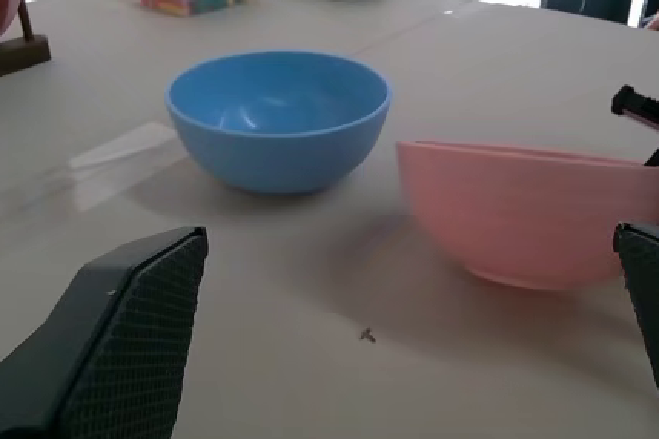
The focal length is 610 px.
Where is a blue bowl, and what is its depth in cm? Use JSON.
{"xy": [274, 122], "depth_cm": 39.5}
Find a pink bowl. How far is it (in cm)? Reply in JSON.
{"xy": [526, 217], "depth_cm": 23.2}
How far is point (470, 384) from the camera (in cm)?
23.7
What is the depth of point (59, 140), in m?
0.41
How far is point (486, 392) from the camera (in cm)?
23.4
